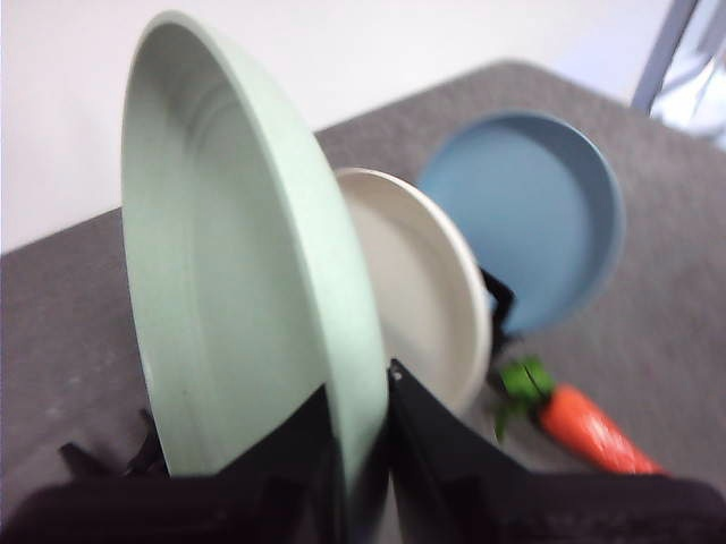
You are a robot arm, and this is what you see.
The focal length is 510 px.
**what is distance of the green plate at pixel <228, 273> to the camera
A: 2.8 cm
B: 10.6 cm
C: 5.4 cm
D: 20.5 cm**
D

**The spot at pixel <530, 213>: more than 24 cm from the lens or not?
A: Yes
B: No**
A

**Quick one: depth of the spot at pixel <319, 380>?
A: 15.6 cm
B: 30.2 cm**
A

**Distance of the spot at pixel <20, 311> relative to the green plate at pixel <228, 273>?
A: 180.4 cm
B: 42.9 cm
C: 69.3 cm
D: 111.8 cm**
B

